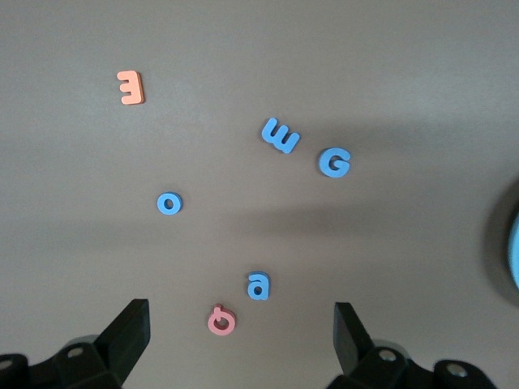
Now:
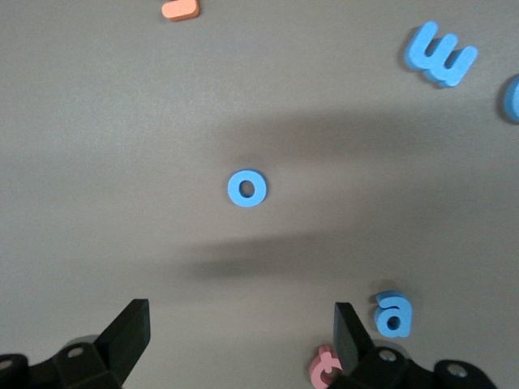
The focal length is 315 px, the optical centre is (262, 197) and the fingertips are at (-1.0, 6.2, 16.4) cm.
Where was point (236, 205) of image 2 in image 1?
[161, 213]
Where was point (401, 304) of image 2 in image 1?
[262, 279]
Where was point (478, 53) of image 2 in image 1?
[300, 136]
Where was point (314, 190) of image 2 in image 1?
[210, 208]
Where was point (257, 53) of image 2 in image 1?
[177, 126]
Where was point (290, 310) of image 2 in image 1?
[196, 280]
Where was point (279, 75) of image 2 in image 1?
[190, 139]
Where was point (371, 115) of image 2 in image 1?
[244, 166]
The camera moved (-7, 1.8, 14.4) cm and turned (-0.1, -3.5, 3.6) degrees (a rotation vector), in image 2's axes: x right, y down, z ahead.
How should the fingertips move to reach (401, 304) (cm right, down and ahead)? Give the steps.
Match in image 1: (262, 279)
Lens distortion: small
Without the rotation = (262, 279) rotated by (0.1, 3.5, -3.6) degrees = (286, 278)
Disparity in x = 286 - 401 = -115 px
Pixels from centre = 286 - 262 = 24 px
Depth = (focal length * move right - pixels from centre * move ahead) / disparity = (315 * (-7) - 24 * 14.4) / (-115) = (-2205 - 345.6) / (-115) = -2550.6 / (-115) = 22.2 cm
Right of the camera = (x - centre x) * depth / focal length = (401 - 262) * 22.2 / 315 = 9.8 cm
Down from the camera = (y - centre y) * depth / focal length = (304 - 197) * 22.2 / 315 = 7.5 cm
Offset = (right, down, depth) - fingertips = (9.8, 7.5, 22.2) - (-1.0, 6.2, 16.4) = (10.8, 1.3, 5.8) cm
Is that point where the fingertips would close? no
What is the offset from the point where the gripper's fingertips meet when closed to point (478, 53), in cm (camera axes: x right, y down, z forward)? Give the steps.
Match in image 1: (300, 136)
Lens distortion: small
Without the rotation = (300, 136) rotated by (0.1, 3.5, -3.6) degrees = (316, 132)
Disparity in x = 316 - 478 = -162 px
Pixels from centre = 316 - 262 = 54 px
Depth = (focal length * move right - pixels from centre * move ahead) / disparity = (315 * (-7) - 54 * 14.4) / (-162) = (-2205 - 777.6) / (-162) = -2982.6 / (-162) = 18.4 cm
Right of the camera ~ 12.8 cm
Down from the camera ~ -8.5 cm
Offset = (right, down, depth) - fingertips = (12.8, -8.5, 18.4) - (-1.0, 6.2, 16.4) = (13.8, -14.7, 2.0) cm
Is that point where the fingertips would close? no
